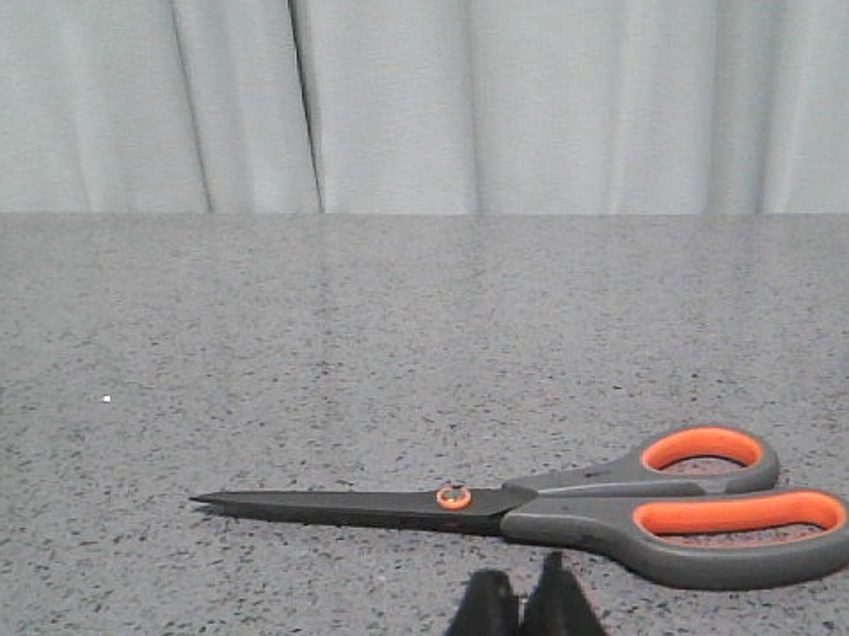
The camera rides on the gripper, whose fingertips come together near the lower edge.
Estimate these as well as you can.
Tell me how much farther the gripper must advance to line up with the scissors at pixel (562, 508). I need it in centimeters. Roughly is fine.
About 13 centimeters along the axis.
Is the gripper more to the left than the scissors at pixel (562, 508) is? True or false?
true
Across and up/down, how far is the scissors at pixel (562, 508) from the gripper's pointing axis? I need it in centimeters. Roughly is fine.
Move 1 centimeter to the right and 5 centimeters down.
